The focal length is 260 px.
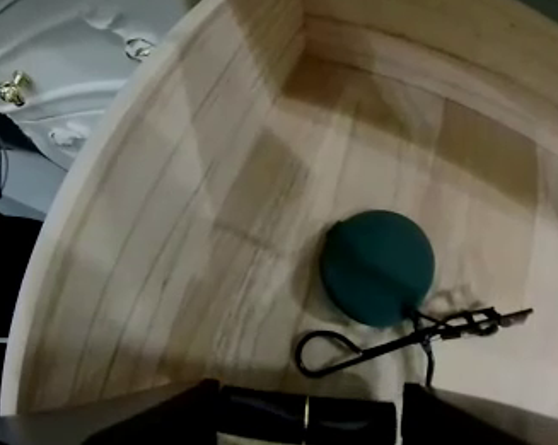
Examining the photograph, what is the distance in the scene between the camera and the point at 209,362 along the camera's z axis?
0.12m

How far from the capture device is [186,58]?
0.08m

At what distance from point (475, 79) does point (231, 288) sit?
0.600 feet

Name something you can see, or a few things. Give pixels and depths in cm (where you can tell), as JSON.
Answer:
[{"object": "dark tube", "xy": [273, 415]}, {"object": "drawer", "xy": [190, 152], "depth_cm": 10.2}]

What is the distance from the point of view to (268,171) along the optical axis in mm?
145

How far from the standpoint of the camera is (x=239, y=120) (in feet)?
0.42

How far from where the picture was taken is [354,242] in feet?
0.38

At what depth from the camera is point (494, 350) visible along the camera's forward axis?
0.314 feet

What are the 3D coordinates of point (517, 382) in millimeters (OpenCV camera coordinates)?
(128, 83, 86)

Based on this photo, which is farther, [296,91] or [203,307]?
[296,91]

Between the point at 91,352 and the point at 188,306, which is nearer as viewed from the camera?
the point at 91,352

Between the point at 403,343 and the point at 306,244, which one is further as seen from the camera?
the point at 306,244

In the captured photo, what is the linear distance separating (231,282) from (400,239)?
86 mm

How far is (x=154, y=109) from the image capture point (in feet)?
0.25

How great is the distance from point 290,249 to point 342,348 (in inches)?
2.18

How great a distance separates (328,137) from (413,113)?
5.7 centimetres

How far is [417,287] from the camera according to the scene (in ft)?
0.35

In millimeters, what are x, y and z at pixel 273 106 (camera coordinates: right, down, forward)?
(-4, -72, 158)
